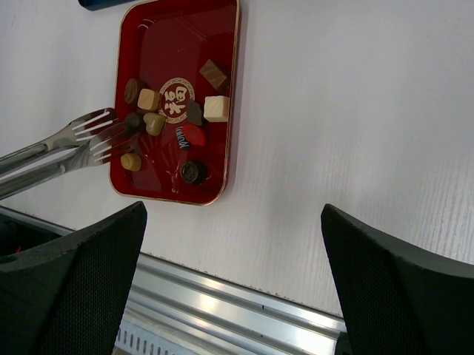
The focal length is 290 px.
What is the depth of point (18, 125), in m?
0.487
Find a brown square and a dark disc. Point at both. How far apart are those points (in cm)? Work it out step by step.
Brown square: pixel (212, 74), depth ≈ 31.2 cm
Dark disc: pixel (192, 172), depth ≈ 31.9 cm
Offset across the image ≈ 10.8 cm
Depth offset = 31.9 - 31.2 = 0.7 cm
Total distance = √(offset across the image² + depth offset²) = √(10.8² + 0.7²) = 10.8 cm
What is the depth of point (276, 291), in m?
0.293
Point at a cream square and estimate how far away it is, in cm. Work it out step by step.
Position in the image: (216, 109)
Opposite edges: (216, 96), (216, 122)
Apparent span = 122 - 96 = 26 px
True span ≈ 2.7 cm
Depth = focal length · true span / apparent span = 290 · 2.7 / 26 = 30.1 cm
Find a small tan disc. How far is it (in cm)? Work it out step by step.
Position in the image: (131, 161)
Opposite edges: (121, 162), (141, 162)
Apparent span = 141 - 121 = 20 px
True span ≈ 2.5 cm
Depth = focal length · true span / apparent span = 290 · 2.5 / 20 = 36.2 cm
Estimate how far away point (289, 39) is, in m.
0.295
